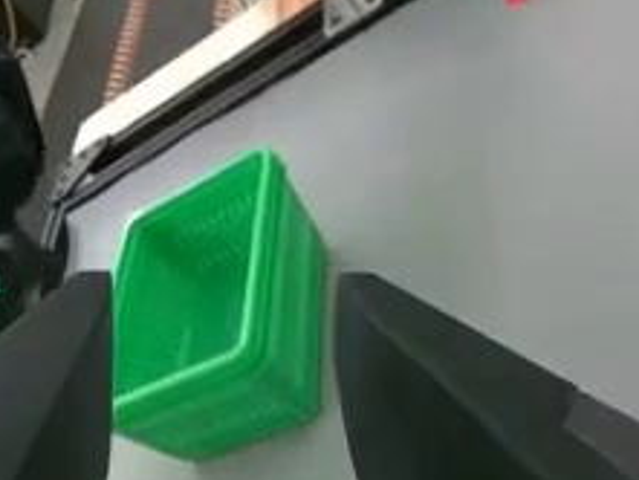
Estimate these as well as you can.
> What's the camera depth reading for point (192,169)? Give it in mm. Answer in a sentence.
The image puts point (192,169) at a depth of 727 millimetres.
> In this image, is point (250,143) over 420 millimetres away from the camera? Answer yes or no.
yes
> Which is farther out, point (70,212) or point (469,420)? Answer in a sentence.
For point (70,212) versus point (469,420), the deeper object is point (70,212).
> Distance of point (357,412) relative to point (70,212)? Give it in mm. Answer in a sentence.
The real-world distance between point (70,212) and point (357,412) is approximately 745 millimetres.
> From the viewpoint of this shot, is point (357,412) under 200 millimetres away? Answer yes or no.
yes
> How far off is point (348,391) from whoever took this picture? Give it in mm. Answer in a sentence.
In this image, the depth of point (348,391) is roughly 104 millimetres.
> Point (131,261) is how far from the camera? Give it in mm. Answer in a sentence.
Point (131,261) sits 579 millimetres from the camera.
